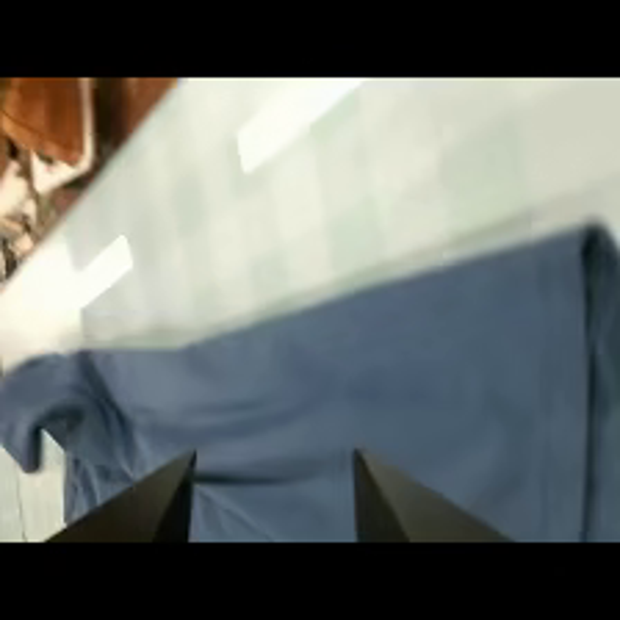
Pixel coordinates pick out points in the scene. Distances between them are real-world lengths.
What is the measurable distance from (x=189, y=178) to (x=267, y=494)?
22.9 cm

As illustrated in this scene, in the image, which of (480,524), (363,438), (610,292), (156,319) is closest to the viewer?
(480,524)

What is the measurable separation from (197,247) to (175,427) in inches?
5.48

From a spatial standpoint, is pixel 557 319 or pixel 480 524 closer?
pixel 480 524

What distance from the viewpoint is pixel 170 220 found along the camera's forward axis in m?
0.49

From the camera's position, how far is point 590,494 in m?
0.24

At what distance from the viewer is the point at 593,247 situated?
234 millimetres

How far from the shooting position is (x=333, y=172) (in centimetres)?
33.7

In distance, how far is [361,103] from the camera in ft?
1.04

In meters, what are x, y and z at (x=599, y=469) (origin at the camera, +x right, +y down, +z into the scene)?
(0.124, 0.047, 0.239)

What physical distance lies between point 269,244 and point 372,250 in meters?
0.09

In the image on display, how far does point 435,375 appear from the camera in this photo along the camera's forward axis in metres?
0.30

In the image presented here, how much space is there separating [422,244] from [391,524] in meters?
0.17

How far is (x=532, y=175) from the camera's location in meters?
0.25

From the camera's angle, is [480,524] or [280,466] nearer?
[480,524]

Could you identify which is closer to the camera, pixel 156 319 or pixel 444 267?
pixel 444 267

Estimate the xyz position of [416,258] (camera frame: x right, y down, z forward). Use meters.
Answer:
(0.069, -0.040, 0.298)

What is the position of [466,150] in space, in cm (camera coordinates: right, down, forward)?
(8.4, -8.3, 27.1)

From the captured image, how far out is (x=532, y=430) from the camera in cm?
25.9

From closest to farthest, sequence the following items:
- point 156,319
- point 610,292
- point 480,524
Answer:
point 480,524, point 610,292, point 156,319

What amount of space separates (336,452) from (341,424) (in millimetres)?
17

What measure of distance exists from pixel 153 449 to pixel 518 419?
0.33 meters

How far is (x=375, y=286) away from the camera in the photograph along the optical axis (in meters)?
0.32
